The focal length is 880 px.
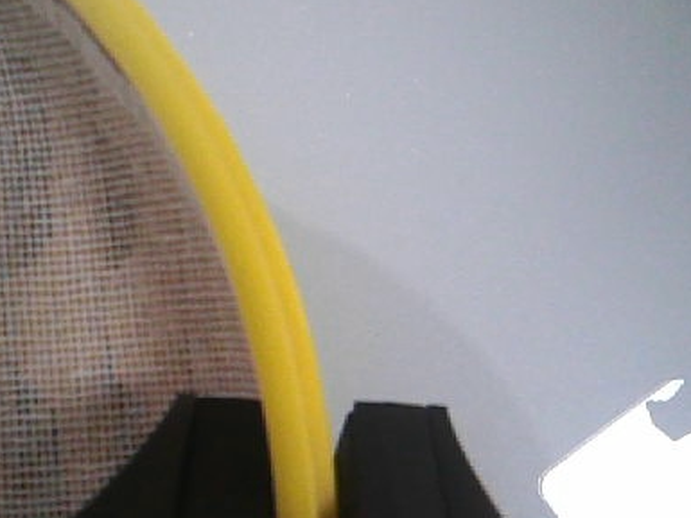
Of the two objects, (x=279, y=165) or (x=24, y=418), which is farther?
(x=279, y=165)

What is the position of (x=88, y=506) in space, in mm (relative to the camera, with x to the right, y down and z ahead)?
(-25, 24, 86)

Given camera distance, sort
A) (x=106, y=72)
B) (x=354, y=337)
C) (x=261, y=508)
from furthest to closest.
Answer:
(x=354, y=337), (x=106, y=72), (x=261, y=508)

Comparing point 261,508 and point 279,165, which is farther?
point 279,165

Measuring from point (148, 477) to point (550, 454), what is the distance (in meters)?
0.15

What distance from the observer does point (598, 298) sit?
232 mm

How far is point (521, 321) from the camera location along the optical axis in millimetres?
229

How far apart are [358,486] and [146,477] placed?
2.3 cm

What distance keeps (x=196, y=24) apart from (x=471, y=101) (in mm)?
76

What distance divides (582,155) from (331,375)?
0.09 metres

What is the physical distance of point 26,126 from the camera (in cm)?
14.1

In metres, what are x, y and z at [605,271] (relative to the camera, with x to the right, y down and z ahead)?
(0.068, 0.003, 0.233)

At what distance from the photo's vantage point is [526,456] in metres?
0.22

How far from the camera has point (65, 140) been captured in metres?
0.14

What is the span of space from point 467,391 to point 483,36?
0.314 ft

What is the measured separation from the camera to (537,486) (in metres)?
0.22

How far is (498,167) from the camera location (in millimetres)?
235

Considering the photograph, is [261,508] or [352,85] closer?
[261,508]

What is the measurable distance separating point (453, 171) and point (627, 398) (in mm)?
74

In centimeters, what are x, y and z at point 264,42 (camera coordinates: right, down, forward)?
(-2.2, -5.8, 23.6)

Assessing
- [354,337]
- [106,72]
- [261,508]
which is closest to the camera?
[261,508]

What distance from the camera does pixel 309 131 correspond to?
23.3 centimetres

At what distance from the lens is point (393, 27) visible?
0.24 meters
